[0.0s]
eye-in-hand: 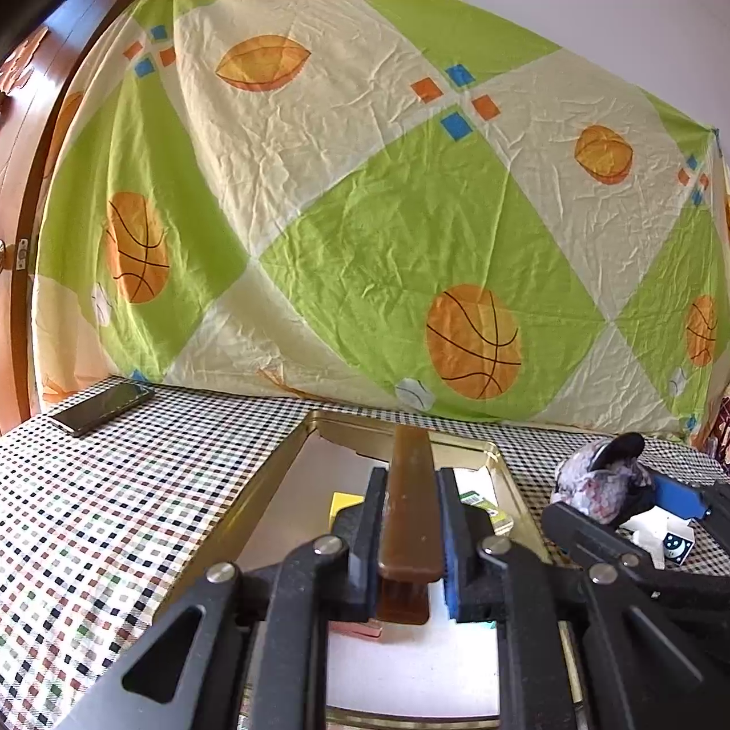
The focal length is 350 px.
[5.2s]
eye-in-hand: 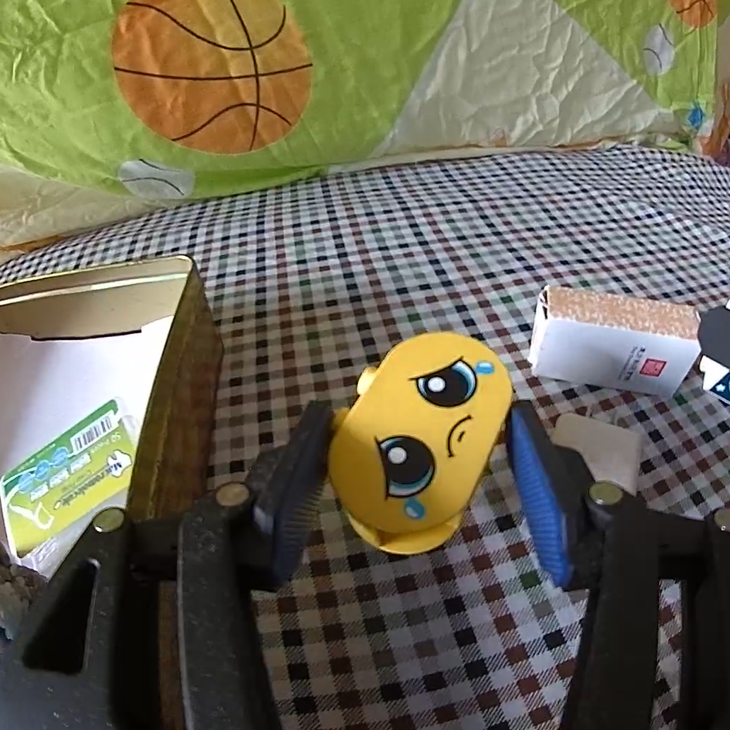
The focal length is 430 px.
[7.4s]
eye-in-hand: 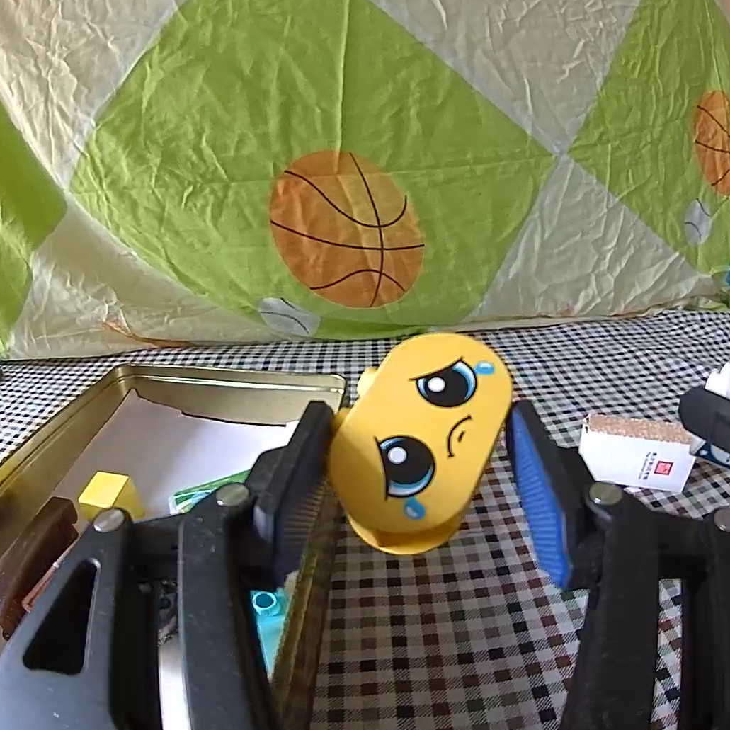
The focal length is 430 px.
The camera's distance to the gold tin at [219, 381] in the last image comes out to 0.30 metres.
